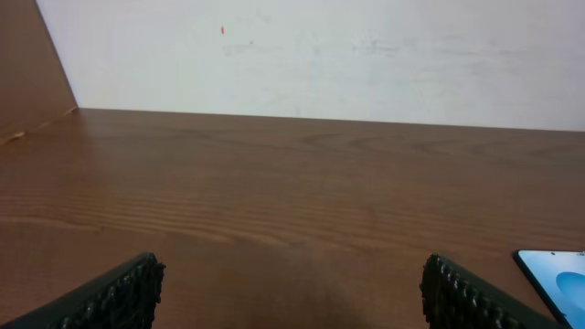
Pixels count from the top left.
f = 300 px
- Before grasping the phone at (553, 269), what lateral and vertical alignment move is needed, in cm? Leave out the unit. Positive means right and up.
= [25.2, -14.4]
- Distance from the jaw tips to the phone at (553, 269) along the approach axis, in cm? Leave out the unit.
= 14.2
